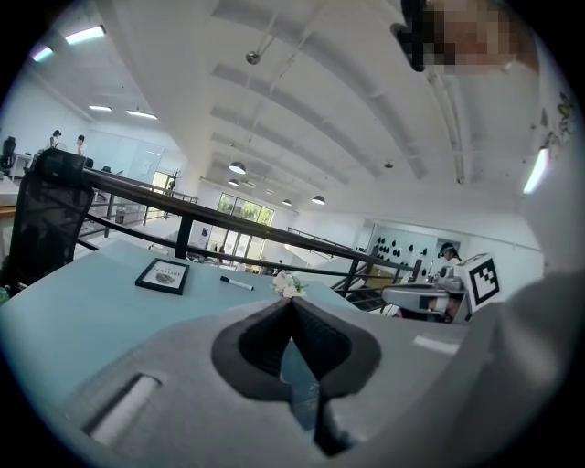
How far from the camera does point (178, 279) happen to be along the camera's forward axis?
381 millimetres

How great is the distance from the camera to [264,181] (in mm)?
6339

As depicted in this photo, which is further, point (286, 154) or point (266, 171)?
point (266, 171)

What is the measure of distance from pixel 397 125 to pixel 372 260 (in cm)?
289.1

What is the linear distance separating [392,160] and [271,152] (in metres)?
3.900

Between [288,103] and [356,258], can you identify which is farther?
[288,103]

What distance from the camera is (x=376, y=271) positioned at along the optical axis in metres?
4.424

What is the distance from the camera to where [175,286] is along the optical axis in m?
0.339

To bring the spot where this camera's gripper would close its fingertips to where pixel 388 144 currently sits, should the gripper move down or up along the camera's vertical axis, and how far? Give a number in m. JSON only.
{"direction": "up", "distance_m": 2.197}

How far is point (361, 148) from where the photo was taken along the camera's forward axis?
3.292 m

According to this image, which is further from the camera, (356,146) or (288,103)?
(356,146)

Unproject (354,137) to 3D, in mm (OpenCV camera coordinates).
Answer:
(1621, -2415, 3001)

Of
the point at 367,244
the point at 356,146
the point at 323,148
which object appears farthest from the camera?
the point at 367,244

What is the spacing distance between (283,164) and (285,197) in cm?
203.7

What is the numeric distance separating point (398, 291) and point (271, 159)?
5623mm

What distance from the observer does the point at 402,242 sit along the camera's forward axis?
4.677 m

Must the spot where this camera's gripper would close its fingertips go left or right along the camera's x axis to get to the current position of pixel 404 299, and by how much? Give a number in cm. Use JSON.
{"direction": "right", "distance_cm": 15.1}

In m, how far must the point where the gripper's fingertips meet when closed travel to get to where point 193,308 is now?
0.382

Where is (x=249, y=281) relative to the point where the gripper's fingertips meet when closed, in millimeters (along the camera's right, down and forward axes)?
(-199, 184, 487)

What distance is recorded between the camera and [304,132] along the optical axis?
3399 millimetres

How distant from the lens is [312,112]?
266.2 centimetres

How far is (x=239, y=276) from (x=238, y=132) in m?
4.858

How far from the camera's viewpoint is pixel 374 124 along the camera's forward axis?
91.40 inches

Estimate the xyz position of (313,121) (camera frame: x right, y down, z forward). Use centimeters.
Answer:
(51.8, -265.7, 281.0)

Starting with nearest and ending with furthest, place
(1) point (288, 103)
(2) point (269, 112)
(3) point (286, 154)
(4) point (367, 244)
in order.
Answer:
(1) point (288, 103) < (2) point (269, 112) < (3) point (286, 154) < (4) point (367, 244)

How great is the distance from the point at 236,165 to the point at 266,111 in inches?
65.09

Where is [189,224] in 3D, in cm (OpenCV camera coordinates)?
(-52.1, -3.1, 61.1)
